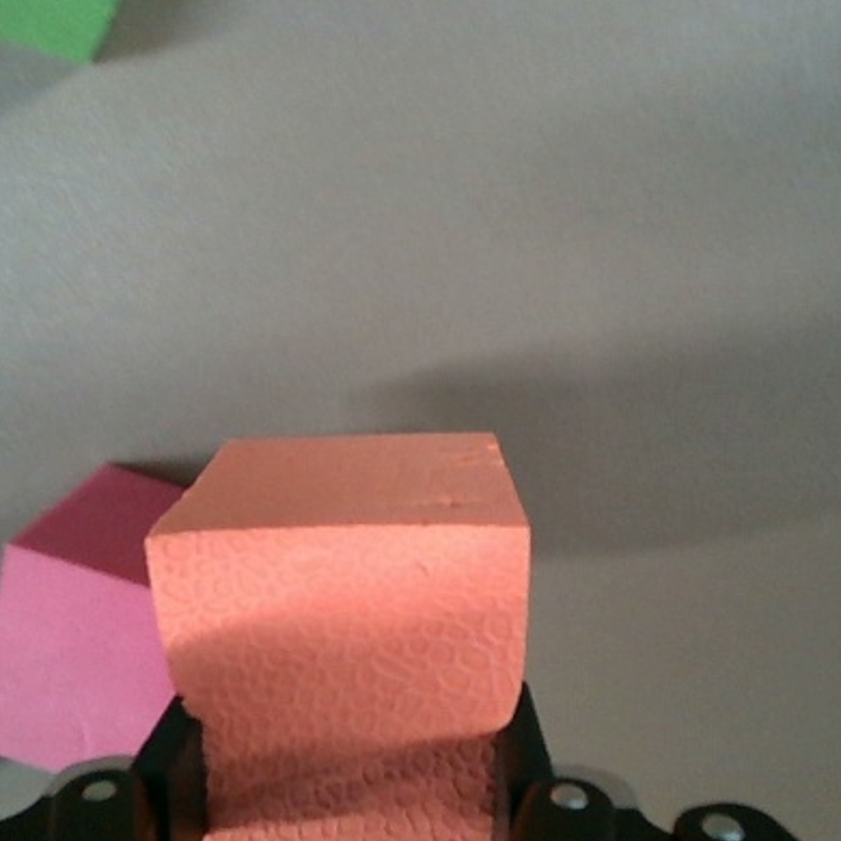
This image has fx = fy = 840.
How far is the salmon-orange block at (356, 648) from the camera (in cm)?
13.4
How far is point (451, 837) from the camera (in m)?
0.139
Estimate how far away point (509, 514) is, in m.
0.134
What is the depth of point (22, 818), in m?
0.118
